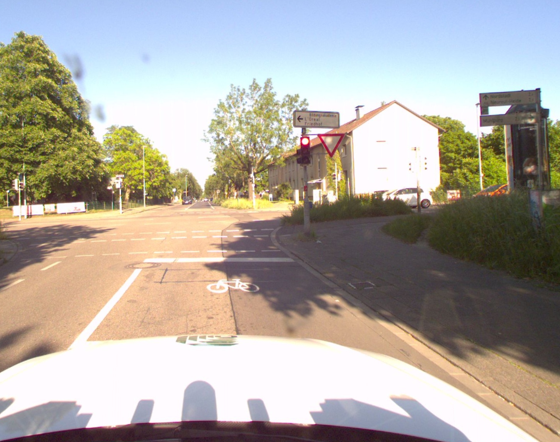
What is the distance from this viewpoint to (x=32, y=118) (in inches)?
1085

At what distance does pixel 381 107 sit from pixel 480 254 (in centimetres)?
3758

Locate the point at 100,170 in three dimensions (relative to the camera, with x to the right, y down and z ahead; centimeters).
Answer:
(-1565, -428, 2991)

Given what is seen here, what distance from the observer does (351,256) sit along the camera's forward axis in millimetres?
8755

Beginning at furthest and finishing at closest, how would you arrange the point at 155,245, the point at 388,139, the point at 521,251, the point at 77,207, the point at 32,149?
the point at 388,139, the point at 32,149, the point at 77,207, the point at 155,245, the point at 521,251

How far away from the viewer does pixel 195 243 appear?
36.6ft

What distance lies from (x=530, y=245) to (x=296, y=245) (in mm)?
5232

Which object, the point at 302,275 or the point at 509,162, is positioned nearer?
the point at 302,275

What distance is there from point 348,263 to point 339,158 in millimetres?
30180

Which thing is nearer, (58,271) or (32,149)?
(58,271)

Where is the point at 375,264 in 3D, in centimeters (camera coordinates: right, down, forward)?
(175, 81, 795)

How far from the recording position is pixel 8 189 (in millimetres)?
27710

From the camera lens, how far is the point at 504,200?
10018 mm

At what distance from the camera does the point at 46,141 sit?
91.0 ft

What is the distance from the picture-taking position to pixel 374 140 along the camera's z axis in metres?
40.6

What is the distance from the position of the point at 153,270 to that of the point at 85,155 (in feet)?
84.4

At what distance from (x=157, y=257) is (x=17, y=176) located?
2752 centimetres

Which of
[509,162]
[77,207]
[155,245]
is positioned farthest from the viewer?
[77,207]

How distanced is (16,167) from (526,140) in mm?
33337

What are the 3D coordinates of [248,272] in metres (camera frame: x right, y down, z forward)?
(-0.68, 0.97, 7.38)

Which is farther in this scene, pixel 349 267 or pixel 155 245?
pixel 155 245

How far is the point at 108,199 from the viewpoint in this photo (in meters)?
40.3

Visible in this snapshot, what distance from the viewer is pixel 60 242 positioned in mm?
12251
